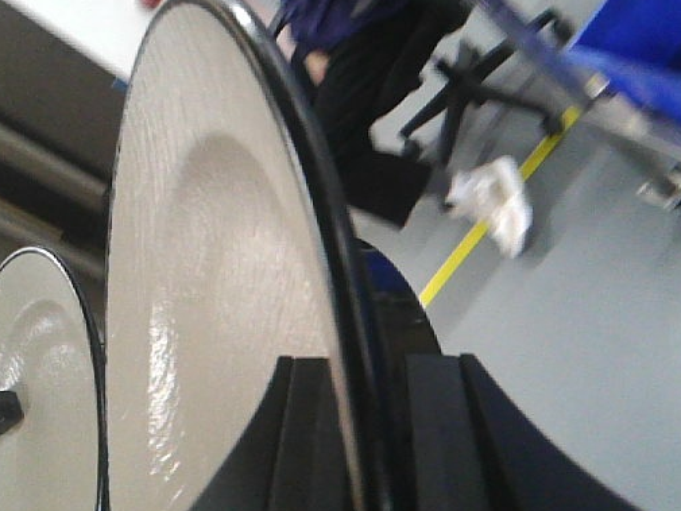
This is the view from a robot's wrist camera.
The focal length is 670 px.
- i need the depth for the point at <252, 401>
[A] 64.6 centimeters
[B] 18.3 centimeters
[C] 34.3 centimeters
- B
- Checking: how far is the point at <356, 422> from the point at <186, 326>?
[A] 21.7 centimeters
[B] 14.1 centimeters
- B
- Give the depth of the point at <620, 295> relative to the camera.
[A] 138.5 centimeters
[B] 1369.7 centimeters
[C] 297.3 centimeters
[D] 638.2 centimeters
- A
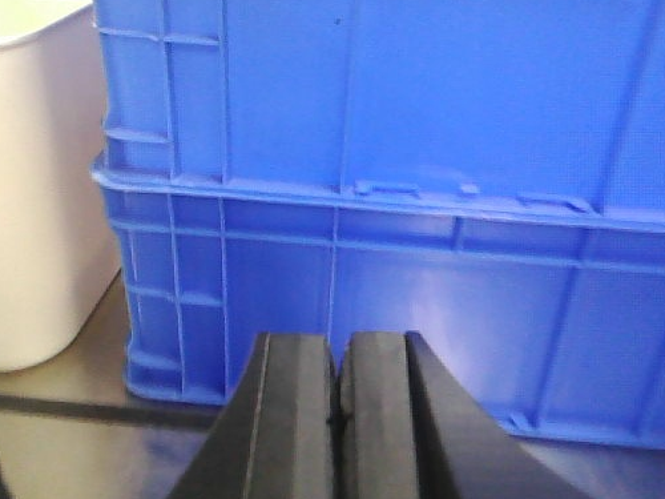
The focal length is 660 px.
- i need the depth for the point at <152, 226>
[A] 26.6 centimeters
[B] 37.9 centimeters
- B
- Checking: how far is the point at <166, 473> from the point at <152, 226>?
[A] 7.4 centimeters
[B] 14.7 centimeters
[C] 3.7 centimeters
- B
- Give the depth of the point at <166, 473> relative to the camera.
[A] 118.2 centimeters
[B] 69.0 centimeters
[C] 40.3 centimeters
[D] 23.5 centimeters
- C
